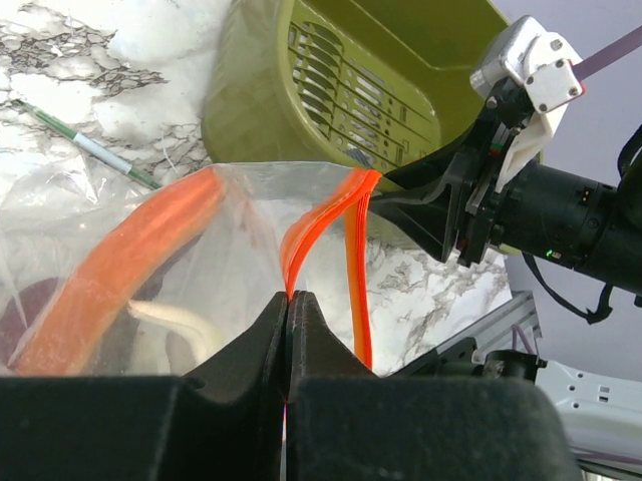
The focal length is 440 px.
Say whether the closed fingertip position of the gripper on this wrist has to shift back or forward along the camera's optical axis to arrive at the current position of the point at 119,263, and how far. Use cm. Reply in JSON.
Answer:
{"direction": "forward", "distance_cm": 6.8}

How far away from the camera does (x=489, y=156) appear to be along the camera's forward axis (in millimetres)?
264

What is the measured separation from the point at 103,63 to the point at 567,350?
82.8 cm

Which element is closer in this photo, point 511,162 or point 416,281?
point 511,162

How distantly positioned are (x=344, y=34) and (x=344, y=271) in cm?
29.3

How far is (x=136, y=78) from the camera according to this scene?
0.390m

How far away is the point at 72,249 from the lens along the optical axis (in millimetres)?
313

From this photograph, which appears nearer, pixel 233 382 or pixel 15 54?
pixel 233 382

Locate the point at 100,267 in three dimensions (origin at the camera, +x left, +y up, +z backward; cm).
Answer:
(11.1, -1.3, -21.6)

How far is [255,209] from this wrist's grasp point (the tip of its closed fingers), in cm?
8.2

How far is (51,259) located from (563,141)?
73.9cm

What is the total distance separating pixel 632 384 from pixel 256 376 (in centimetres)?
61.5

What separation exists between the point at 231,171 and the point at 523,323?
0.729 meters

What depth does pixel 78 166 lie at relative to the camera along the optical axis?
1.148 feet

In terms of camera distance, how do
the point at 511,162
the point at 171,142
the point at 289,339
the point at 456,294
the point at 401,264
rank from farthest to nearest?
the point at 456,294 > the point at 401,264 > the point at 171,142 > the point at 511,162 > the point at 289,339

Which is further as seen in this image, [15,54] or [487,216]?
[15,54]

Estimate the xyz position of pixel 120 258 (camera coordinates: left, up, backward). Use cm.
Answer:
(10.1, -0.9, -21.7)

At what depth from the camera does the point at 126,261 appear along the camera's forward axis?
0.218 metres

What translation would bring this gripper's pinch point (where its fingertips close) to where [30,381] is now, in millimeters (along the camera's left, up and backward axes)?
(13, 9, 115)

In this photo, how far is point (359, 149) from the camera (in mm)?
538

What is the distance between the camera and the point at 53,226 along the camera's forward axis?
320 mm

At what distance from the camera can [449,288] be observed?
0.664 metres

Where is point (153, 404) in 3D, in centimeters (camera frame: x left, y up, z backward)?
(1.3, -1.3, -3.3)

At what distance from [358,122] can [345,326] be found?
251 mm

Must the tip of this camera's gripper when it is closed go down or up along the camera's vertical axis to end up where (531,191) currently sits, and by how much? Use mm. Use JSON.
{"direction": "up", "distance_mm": 49}

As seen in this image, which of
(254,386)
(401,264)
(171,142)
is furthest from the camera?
(401,264)

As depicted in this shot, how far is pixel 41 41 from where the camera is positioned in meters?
0.343
